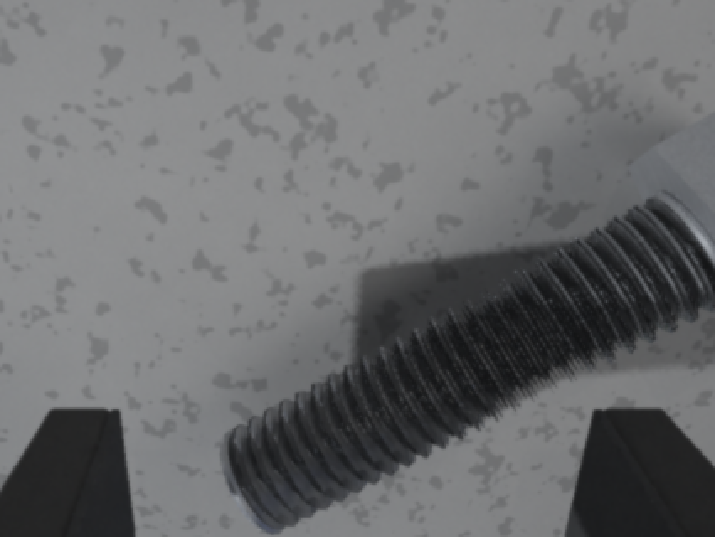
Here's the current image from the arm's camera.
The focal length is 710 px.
The approach-axis offset between the TCP and the bolt is 1.1cm.
My fingers reach the surface at (x=26, y=313) once I move 5.6cm to the left, 1.0cm up and 3.1cm forward.
Relative to the gripper, the bolt is on the right.
Ignoring sideways offset, the surface at (x=616, y=68) is ahead of the fingertips along the gripper's pointing direction by 3.3cm.
